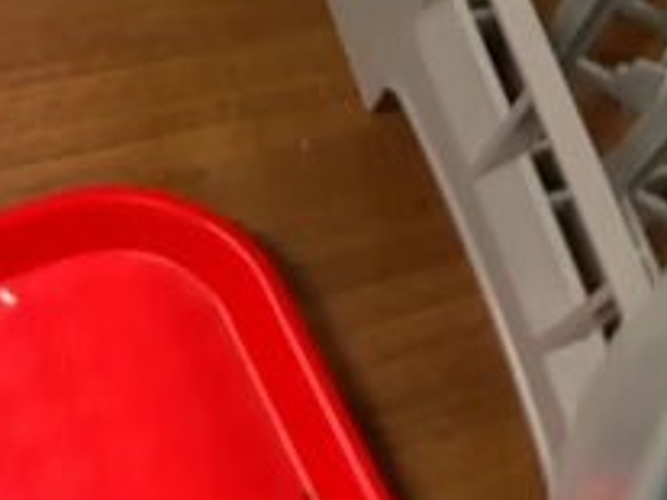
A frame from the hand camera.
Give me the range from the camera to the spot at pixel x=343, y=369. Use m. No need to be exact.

Roughly 0.32 metres from the viewpoint.

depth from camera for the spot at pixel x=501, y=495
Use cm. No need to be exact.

31 centimetres from the camera.

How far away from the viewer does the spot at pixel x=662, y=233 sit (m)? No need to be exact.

The depth is 0.34 metres.

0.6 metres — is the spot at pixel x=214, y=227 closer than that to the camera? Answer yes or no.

yes

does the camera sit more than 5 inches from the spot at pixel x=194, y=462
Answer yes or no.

yes

